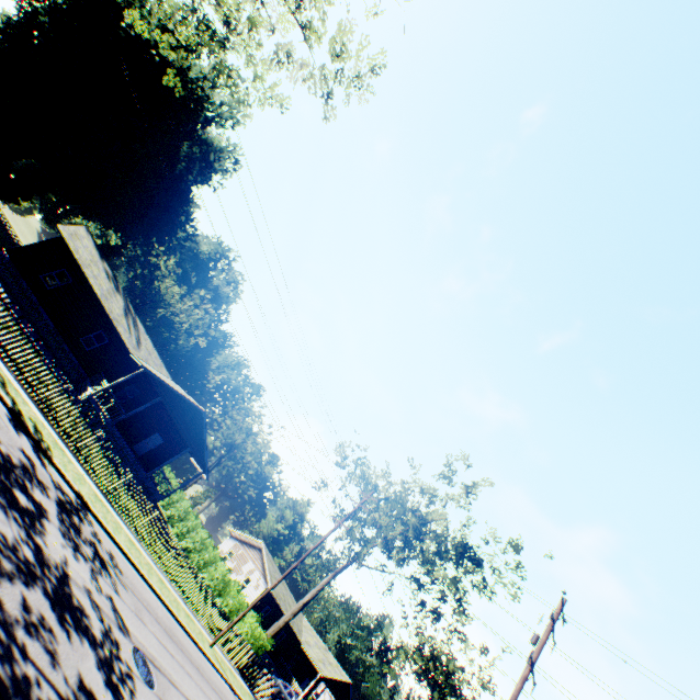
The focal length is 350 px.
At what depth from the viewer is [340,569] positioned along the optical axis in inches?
1131

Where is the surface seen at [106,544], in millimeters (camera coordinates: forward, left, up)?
(12048, 8338, -6682)

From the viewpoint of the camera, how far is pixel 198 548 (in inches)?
1211

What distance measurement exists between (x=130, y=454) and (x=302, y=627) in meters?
35.1

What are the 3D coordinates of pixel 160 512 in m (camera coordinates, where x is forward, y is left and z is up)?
(32.75, 17.65, -15.20)

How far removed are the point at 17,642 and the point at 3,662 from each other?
0.53m

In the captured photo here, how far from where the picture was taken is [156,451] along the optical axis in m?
31.6

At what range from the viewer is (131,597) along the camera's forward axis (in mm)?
11188

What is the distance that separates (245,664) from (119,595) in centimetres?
1814

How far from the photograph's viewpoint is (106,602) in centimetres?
914

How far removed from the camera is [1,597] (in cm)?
544

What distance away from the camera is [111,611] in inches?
357

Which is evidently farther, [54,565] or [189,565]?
[189,565]

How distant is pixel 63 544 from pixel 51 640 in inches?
132

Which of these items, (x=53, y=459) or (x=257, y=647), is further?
(x=257, y=647)

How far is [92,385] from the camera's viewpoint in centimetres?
2785

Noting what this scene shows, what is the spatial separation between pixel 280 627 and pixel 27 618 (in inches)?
1008

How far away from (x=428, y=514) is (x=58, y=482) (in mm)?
21864

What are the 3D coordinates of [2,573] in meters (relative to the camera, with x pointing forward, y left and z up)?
(5.81, 5.74, -3.69)

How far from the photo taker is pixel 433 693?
45937 mm

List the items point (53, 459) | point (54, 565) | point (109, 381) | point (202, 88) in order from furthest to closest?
point (202, 88)
point (109, 381)
point (53, 459)
point (54, 565)

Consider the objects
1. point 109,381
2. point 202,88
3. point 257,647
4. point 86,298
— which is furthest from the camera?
point 202,88

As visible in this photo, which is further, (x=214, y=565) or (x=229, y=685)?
(x=214, y=565)
